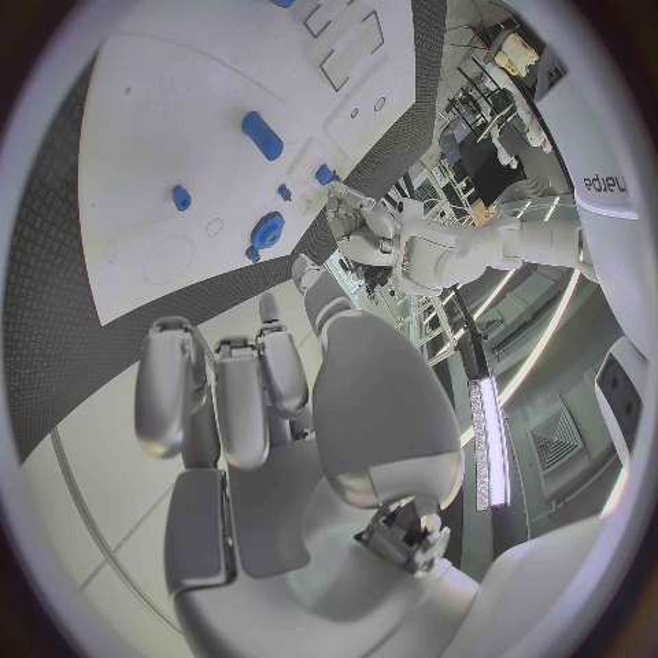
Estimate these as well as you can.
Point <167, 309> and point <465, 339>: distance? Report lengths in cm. 85.6 cm
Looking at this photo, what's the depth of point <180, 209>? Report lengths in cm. 10.8 cm
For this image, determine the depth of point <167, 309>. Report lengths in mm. 224 mm
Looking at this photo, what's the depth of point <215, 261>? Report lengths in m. 0.240 m
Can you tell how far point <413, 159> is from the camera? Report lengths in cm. 47.7 cm
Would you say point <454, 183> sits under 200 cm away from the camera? Nope
